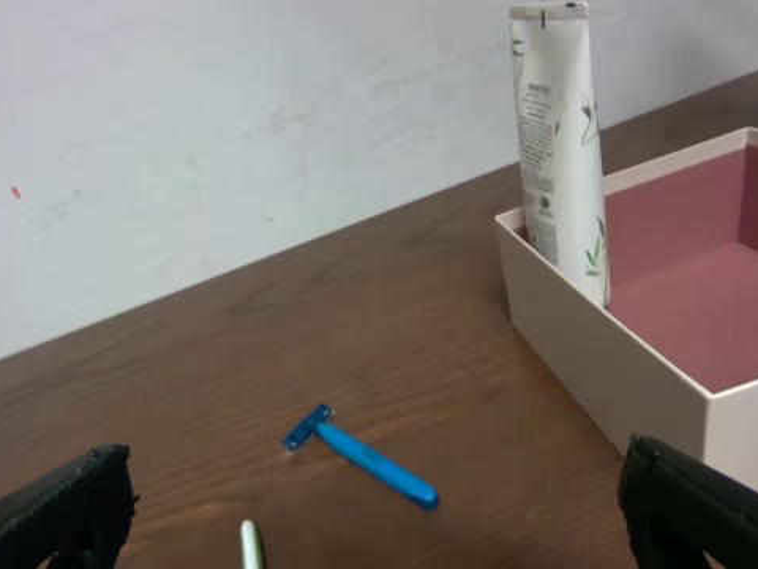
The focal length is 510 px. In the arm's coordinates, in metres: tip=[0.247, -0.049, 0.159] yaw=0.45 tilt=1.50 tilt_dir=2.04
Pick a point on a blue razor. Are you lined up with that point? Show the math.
Blue razor: at (405, 482)
Spot straight below the gripper: below the picture
Offset right in the picture ≈ -0.017 m
Offset up in the picture ≈ 0.125 m
Picture right, in the arm's axes = (cos(yaw), sin(yaw)) = (cos(0.45), sin(0.45)) = (0.900, 0.435)
Picture up, in the arm's axes = (-sin(yaw), cos(yaw)) = (-0.435, 0.900)
Move = offset right × picture right + offset up × picture up = -0.017 × (0.900, 0.435) + 0.125 × (-0.435, 0.900) = (-0.070, 0.105) m
Target = tip + move = (0.247, -0.049) + (-0.070, 0.105) = (0.177, 0.056) m
Length of the move = √((-0.070)² + 0.105²) = 0.126 m
Lined up (within 0.02 m)? 0.126 ≥ 0.02, so no
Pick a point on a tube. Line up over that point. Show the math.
Tube: at (553, 73)
Spot straight below the gripper: below the picture
Offset right in the picture ≈ 0.108 m
Offset up in the picture ≈ 0.230 m
Picture right, in the arm's axes = (cos(yaw), sin(yaw)) = (cos(0.45), sin(0.45)) = (0.900, 0.435)
Picture up, in the arm's axes = (-sin(yaw), cos(yaw)) = (-0.435, 0.900)
Move = offset right × picture right + offset up × picture up = 0.108 × (0.900, 0.435) + 0.230 × (-0.435, 0.900) = (-0.003, 0.254) m
Target = tip + move = (0.247, -0.049) + (-0.003, 0.254) = (0.244, 0.205) m
Length of the move = √((-0.003)² + 0.254²) = 0.254 m
Lined up to begin with (within 0.02 m)? 0.254 ≥ 0.02, so no
